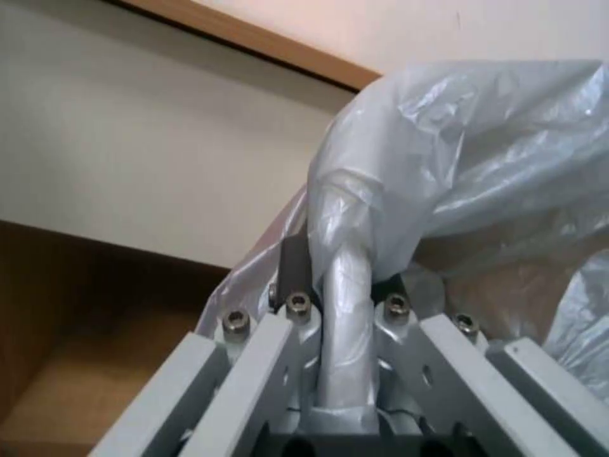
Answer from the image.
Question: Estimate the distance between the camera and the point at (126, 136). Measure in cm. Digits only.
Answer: 21.7

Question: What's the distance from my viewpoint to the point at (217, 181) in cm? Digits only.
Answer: 23.5

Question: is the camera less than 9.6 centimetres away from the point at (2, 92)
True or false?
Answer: False.

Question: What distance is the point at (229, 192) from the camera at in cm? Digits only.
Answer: 23.6

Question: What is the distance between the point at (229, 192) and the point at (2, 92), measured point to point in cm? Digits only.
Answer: 14.6

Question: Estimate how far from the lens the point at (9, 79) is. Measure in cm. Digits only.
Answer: 19.1

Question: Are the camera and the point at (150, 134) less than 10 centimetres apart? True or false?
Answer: False.

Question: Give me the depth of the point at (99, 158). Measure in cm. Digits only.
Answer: 21.4

